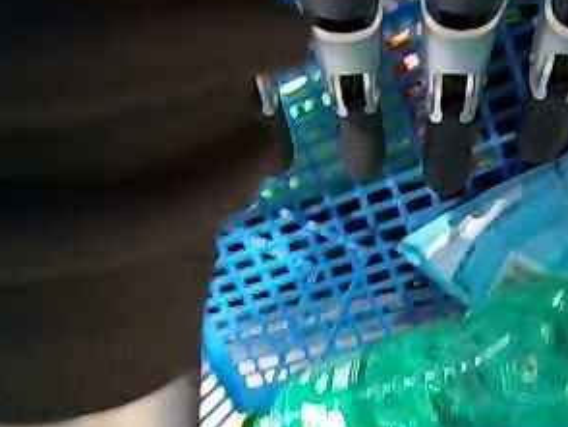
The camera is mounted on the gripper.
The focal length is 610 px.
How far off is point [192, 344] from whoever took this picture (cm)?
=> Estimated at 8.4 centimetres.
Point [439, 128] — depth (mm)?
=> 191 millimetres, roughly.
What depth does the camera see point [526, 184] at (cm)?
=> Somewhere near 21.2 centimetres.
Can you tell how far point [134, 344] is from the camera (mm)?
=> Point [134, 344] sits about 77 millimetres away.
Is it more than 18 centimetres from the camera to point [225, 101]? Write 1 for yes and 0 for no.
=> 0
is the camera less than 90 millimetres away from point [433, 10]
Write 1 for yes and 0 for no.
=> 0
